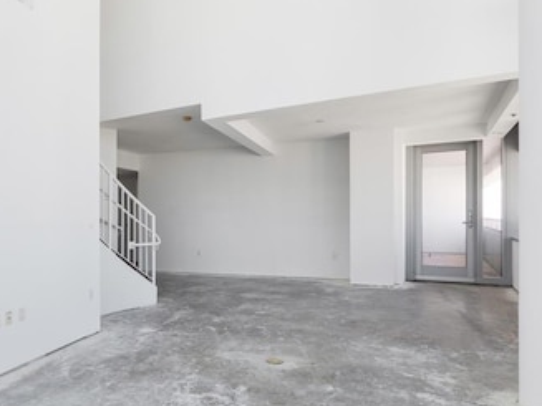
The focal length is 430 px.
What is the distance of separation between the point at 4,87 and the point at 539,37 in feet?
11.5

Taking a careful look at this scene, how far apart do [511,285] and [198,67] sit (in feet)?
20.1

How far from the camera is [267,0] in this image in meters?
5.72

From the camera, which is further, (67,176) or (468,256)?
(468,256)

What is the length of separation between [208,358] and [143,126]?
4591mm

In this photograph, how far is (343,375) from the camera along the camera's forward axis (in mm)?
3399

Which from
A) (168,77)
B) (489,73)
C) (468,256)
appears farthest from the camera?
(468,256)

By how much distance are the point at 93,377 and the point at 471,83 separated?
473 centimetres

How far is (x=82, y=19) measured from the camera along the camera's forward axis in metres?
3.96

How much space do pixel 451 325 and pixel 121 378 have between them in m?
3.67

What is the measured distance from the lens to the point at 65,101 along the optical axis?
3695 mm

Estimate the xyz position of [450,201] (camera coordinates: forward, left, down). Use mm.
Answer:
(8374, -2958, -16)

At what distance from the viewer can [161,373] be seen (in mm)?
3140

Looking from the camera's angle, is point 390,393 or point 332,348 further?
point 332,348

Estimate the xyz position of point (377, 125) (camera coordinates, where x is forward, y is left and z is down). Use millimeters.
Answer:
(7367, -1557, -1230)

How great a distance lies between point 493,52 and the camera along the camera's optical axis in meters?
4.88

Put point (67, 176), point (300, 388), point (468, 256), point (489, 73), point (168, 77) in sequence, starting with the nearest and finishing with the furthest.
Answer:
point (300, 388) < point (67, 176) < point (489, 73) < point (168, 77) < point (468, 256)

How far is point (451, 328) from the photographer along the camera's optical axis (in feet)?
16.4

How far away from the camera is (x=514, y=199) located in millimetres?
8079

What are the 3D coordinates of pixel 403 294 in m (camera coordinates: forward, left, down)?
(7.00, -1.86, 1.38)

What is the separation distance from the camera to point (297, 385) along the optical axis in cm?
314

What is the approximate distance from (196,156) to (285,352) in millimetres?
6212

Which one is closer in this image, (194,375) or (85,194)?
(194,375)
